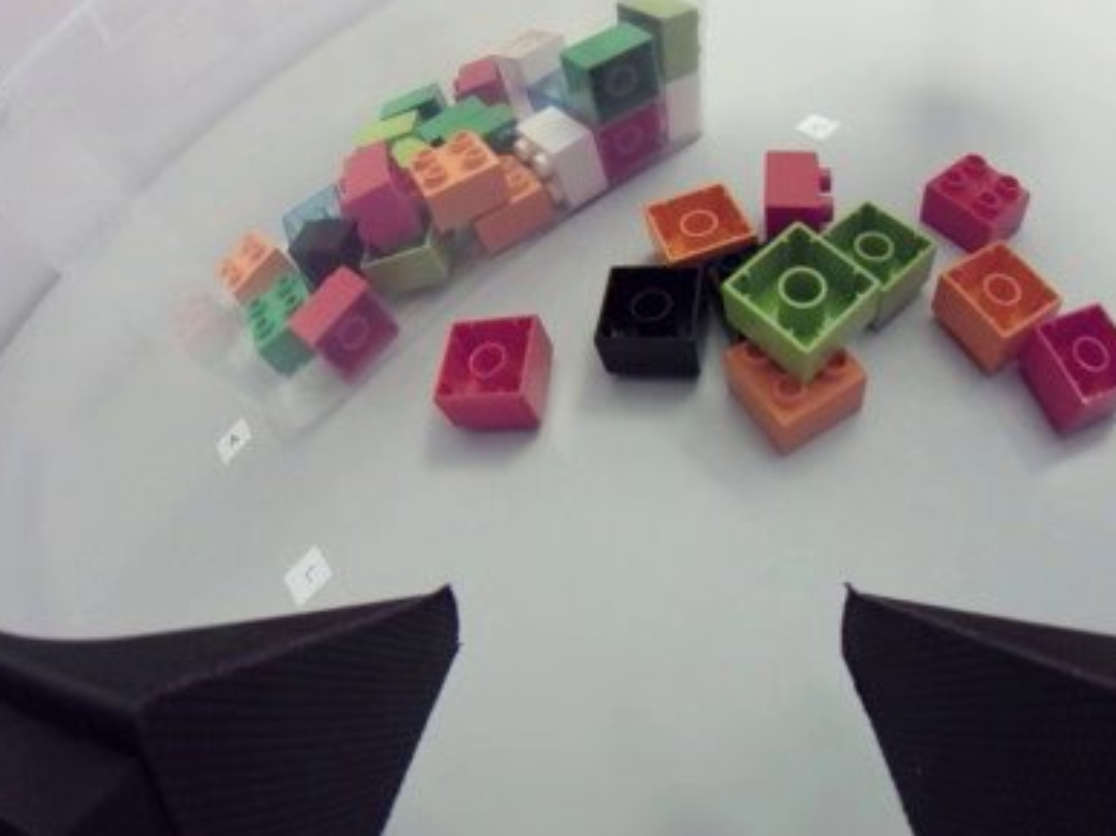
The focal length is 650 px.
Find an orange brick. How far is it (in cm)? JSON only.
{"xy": [794, 393], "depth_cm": 18.5}
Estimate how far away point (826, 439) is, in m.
0.197
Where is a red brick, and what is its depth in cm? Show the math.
Location: (491, 370)
Opposite edges: (491, 318), (491, 430)
Apparent size = 430 - 318 = 112 px
Actual size ≈ 3.8 cm
Depth = focal length × actual size / apparent size = 650 × 3.8 / 112 = 22.1 cm
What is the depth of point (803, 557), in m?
0.181
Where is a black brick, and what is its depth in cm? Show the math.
Location: (650, 318)
Opposite edges: (653, 266), (653, 379)
Apparent size = 379 - 266 = 113 px
Actual size ≈ 3.8 cm
Depth = focal length × actual size / apparent size = 650 × 3.8 / 113 = 21.9 cm
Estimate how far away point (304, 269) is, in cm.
18.9
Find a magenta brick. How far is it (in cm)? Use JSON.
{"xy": [1079, 370], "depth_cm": 17.1}
